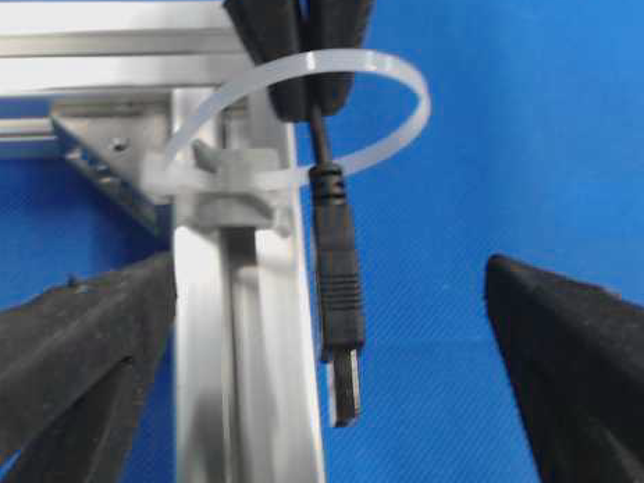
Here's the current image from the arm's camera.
Say whether the point at (x=317, y=269) is located less than 36 centimetres from the camera that shot this.
yes
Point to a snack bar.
can't see any snack bar
Estimate how far from the lens the point at (x=604, y=227) is. I need it in cm. Digits only.
24.2
